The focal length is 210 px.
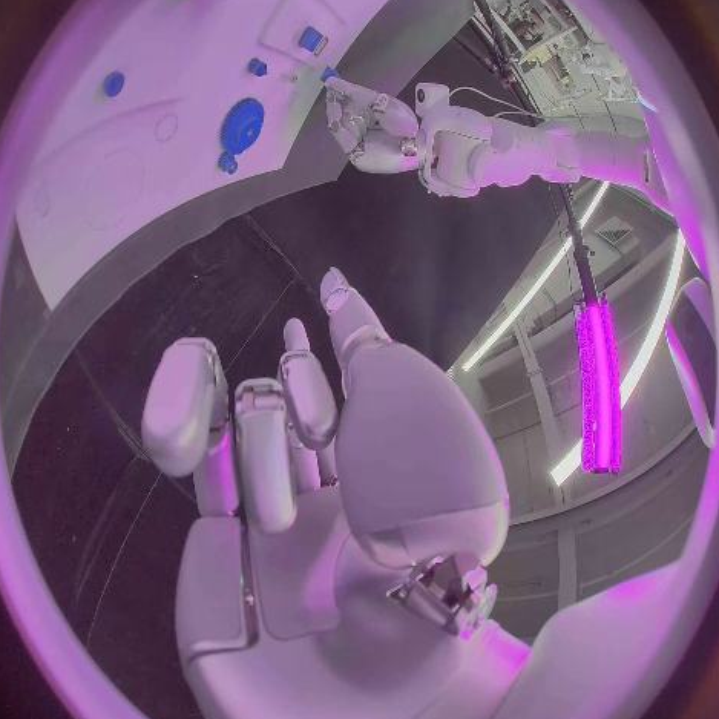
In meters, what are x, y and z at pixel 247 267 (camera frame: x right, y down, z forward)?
(-0.515, -0.342, 0.842)

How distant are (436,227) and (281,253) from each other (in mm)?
826

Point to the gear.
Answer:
(242, 120)

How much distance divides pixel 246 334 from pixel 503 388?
9.730ft

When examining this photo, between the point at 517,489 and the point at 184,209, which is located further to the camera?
the point at 517,489

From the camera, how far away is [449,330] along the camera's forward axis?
1.326 meters

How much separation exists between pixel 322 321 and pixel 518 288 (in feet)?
9.194

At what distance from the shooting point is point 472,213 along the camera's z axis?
0.951 m

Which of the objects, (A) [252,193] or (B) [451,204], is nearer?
(A) [252,193]

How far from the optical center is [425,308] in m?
1.235

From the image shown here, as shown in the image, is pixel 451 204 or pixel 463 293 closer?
pixel 451 204

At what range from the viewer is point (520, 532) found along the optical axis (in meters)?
1.075

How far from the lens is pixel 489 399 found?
252.2 cm

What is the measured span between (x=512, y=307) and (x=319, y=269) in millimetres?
2648

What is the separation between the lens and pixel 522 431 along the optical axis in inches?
84.93

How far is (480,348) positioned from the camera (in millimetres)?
2317

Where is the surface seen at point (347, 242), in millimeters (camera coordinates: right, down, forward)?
(-62, -482, 1010)

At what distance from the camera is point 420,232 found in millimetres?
1000
